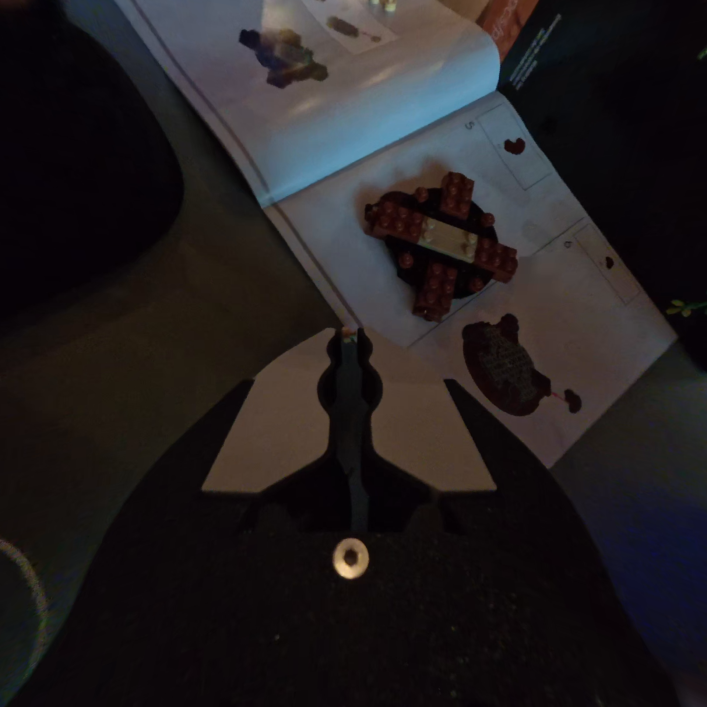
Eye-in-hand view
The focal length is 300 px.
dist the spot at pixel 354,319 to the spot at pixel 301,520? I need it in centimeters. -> I get 9.7 cm.
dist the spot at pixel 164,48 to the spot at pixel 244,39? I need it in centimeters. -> I get 4.3 cm.
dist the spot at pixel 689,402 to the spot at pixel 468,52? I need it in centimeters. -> I get 25.0 cm.
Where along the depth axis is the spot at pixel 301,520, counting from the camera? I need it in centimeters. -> It's roughly 13.2 cm from the lens.
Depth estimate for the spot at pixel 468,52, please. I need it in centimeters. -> Its depth is about 17.6 cm.
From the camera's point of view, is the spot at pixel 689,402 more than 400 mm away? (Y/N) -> N
